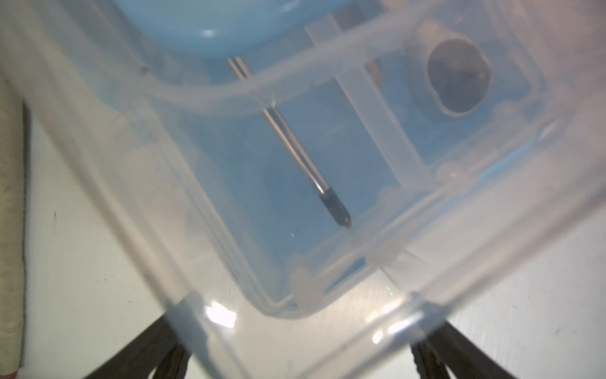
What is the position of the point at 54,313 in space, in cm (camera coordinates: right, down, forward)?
(-18.9, 9.0, 16.1)

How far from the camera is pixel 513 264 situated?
6.59 inches

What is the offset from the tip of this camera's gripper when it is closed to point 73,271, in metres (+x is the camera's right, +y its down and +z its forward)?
(-0.174, 0.009, 0.065)

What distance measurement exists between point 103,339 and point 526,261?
1.101 ft

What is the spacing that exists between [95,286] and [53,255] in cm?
3.8

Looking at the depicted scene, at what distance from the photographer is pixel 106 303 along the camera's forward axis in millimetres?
162

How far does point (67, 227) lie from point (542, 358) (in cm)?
38.5

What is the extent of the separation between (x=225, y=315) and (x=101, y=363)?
0.107m

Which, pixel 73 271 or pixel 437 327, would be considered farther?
pixel 73 271

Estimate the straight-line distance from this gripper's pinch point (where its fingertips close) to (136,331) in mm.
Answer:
154

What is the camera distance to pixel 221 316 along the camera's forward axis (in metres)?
0.152

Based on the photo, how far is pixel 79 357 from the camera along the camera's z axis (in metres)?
0.162

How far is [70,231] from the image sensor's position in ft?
0.524

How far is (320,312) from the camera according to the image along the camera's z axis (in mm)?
157

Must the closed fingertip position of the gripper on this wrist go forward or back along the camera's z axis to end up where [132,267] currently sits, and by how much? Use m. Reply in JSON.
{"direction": "forward", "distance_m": 0.067}

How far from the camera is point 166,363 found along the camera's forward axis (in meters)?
0.078

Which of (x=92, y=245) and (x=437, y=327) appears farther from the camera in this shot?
(x=92, y=245)

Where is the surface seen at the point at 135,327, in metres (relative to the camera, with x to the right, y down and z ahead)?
(-0.128, 0.101, 0.163)

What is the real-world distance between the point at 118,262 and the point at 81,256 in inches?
1.09

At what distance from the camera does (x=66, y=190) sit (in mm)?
159

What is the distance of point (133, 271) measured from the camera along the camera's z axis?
16.2 centimetres

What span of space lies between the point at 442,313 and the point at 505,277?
2.23 inches

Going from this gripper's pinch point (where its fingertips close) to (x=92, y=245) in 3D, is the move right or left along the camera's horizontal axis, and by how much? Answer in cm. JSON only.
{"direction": "left", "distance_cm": 16.0}

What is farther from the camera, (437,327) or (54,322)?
(54,322)

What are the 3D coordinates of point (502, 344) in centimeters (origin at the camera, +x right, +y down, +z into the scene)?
(16.0, 11.7, 16.9)
